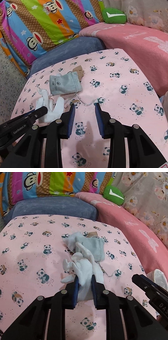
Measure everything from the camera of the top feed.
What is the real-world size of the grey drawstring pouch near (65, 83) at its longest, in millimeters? It's about 93 millimeters long.
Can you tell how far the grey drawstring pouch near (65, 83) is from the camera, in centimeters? 24.0 centimeters or so.
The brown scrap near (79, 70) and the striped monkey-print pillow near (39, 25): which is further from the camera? That would be the striped monkey-print pillow.
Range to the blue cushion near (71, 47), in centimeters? 64.2 centimeters or so.
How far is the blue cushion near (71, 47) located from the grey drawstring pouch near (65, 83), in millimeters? Roughly 528 millimeters in a straight line.
